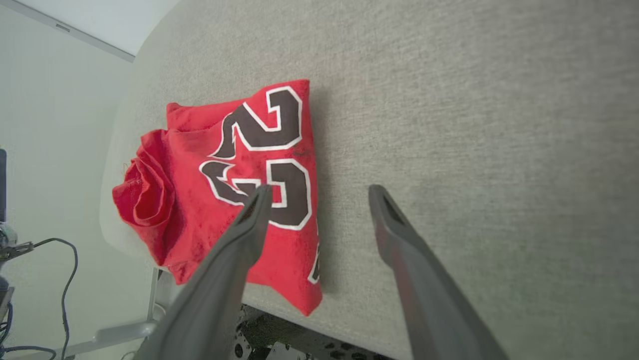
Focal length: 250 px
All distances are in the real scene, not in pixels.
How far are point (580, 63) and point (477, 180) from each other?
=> 2.6 in
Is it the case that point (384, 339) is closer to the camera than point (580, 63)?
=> no
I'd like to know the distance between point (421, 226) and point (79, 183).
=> 42.3 in
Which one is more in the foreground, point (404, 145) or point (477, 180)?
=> point (477, 180)
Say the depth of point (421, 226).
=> 5.2 in
